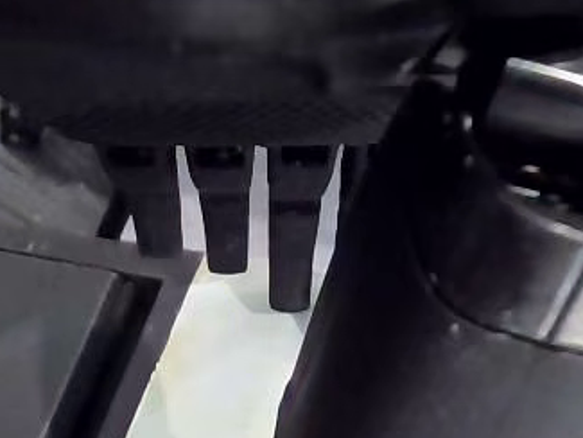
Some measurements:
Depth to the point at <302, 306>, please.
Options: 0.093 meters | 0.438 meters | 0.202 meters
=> 0.202 meters
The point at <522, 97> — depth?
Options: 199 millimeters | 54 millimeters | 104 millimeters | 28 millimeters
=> 54 millimeters
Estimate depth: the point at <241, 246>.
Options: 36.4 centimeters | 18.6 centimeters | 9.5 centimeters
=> 18.6 centimeters
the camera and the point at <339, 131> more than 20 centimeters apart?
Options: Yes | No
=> No
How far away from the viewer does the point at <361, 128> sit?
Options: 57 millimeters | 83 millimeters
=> 83 millimeters
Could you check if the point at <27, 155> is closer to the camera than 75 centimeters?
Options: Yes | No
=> No
